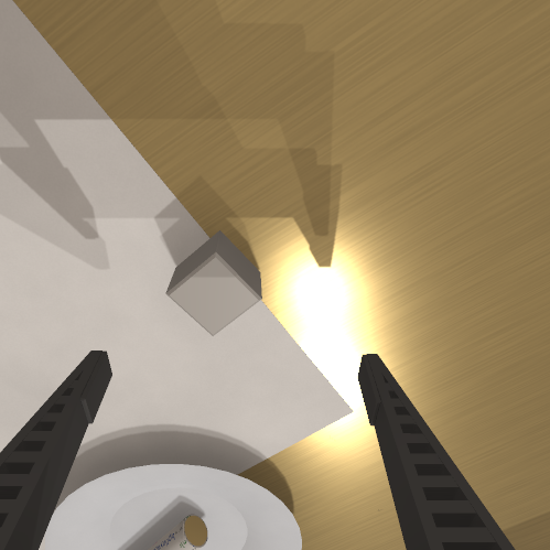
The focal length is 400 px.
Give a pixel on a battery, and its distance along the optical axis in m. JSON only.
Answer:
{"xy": [174, 546], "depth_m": 0.236}

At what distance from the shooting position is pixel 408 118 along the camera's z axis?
0.160 metres

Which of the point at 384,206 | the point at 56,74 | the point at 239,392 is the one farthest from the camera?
the point at 239,392

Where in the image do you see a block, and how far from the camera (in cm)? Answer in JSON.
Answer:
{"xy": [215, 283], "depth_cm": 15.6}

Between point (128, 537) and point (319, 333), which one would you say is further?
point (128, 537)

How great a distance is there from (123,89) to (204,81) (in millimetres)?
30

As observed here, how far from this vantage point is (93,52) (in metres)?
0.143

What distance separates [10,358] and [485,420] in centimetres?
25.6

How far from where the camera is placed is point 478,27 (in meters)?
0.147

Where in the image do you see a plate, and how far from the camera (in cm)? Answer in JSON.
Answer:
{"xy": [161, 503], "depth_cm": 24.4}

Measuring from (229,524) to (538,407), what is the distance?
19.6 centimetres

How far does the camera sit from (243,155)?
16.2 centimetres

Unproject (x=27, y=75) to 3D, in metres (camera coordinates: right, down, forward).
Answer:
(-0.091, -0.073, 0.145)

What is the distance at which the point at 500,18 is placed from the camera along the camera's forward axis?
0.146m

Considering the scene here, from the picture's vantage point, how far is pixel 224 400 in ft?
0.713

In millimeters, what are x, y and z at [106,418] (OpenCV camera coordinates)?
(-91, 77, 218)

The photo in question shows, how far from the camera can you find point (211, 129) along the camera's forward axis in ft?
0.515

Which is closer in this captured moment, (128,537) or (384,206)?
(384,206)

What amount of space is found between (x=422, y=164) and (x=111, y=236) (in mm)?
135

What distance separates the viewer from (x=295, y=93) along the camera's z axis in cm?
15.3
